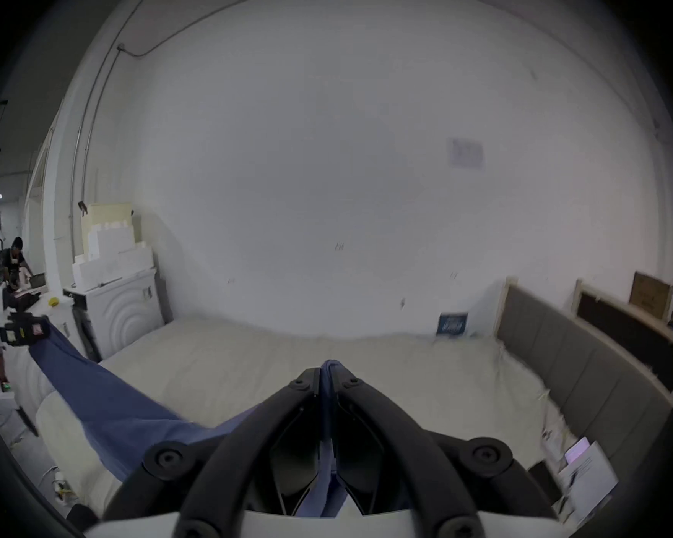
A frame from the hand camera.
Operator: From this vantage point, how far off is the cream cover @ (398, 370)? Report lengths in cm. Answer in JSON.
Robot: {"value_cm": 82.1}
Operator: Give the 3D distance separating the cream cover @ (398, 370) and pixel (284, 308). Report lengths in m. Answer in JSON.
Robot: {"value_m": 0.697}
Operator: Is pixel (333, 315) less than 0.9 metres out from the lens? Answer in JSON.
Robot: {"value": false}
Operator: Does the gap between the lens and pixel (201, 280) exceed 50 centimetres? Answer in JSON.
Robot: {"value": true}
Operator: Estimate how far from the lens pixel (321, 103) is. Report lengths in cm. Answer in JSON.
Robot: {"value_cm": 93.8}
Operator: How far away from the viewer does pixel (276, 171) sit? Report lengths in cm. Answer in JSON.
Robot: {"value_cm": 104.3}
